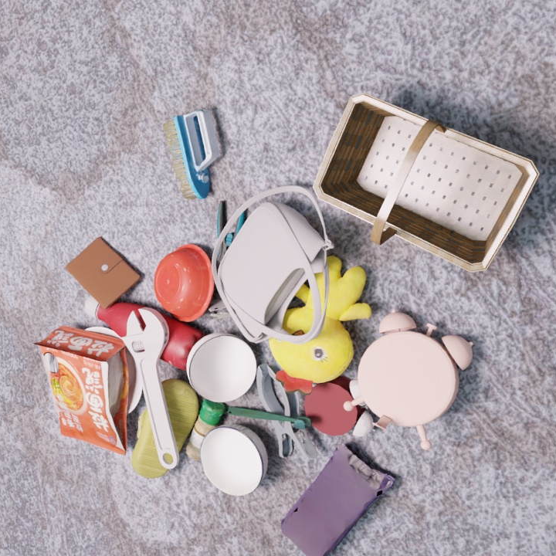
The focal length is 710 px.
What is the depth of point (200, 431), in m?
1.200
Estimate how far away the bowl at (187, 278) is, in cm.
117.3
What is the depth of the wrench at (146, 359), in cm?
117.9
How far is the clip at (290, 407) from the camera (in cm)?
114.1
